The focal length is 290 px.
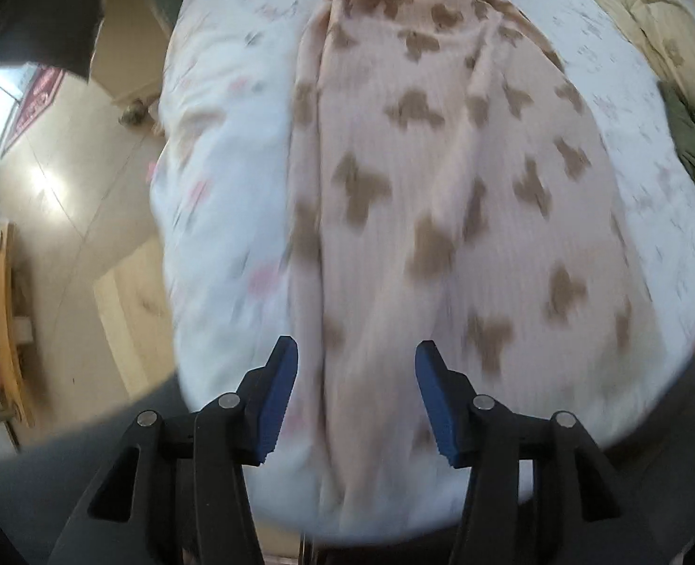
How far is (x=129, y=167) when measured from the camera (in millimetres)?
567

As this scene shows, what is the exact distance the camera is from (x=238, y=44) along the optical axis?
0.485 feet

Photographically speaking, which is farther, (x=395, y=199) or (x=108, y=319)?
(x=108, y=319)

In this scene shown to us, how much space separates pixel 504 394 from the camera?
145mm

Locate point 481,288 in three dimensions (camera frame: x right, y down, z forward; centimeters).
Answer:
(7.5, 0.4, 15.0)

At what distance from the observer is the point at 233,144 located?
138 millimetres

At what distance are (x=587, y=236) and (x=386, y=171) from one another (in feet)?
0.520

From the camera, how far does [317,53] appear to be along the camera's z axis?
0.483 ft

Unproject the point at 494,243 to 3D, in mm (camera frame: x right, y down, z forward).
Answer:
(87, -23, 153)

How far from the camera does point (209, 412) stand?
7.0cm

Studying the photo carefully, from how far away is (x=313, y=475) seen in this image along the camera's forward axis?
0.405 feet

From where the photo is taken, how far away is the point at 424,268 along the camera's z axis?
0.139 meters

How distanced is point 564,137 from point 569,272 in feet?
0.367

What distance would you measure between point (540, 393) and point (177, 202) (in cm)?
24.8

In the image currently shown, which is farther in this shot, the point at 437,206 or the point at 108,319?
the point at 108,319

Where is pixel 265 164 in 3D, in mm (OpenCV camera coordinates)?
(-43, -61, 139)

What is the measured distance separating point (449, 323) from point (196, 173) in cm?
16.0

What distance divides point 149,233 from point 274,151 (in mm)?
608

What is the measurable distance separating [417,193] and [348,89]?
79 millimetres

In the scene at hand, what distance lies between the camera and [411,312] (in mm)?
136
